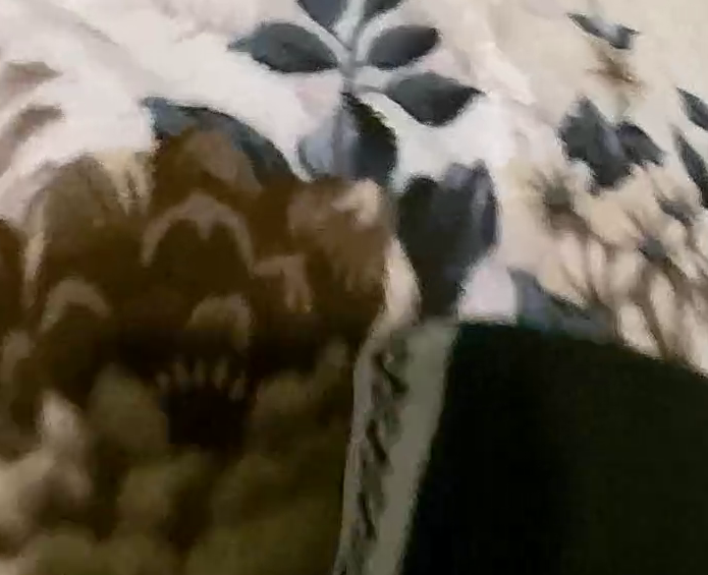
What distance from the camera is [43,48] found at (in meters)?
0.135

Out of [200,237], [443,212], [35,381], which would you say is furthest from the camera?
[443,212]

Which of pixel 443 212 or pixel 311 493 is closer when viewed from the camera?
pixel 311 493

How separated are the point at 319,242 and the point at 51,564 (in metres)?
0.094

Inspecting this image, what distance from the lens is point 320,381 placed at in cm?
14.1

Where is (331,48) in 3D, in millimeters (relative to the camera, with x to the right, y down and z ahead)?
(-9, -68, 169)

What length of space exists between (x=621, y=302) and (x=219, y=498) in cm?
13.6

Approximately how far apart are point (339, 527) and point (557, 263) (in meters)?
0.101

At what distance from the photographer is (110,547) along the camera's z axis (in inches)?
4.44

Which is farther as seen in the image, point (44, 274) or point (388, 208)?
point (388, 208)

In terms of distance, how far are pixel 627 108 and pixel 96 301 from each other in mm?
192

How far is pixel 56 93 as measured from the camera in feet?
0.442

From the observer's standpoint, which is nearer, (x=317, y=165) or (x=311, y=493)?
(x=311, y=493)

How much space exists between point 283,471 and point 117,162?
0.265 ft

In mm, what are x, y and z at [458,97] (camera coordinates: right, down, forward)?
(29, -59, 182)

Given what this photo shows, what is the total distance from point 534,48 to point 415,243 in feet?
0.314

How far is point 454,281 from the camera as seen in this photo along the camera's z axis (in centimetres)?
16.3

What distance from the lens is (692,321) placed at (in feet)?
0.652

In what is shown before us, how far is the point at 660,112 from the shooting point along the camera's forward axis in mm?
224

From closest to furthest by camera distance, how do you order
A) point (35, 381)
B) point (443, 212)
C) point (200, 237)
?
point (35, 381)
point (200, 237)
point (443, 212)

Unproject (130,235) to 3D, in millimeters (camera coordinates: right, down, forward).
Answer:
(-50, -13, 134)

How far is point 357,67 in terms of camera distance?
0.558 ft

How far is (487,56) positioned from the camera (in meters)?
0.192
